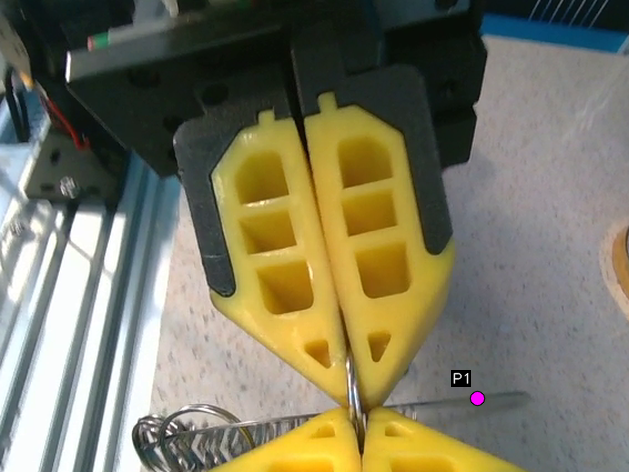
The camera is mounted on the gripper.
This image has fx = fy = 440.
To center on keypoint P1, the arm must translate right.
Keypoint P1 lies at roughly 34.0 cm from the camera.
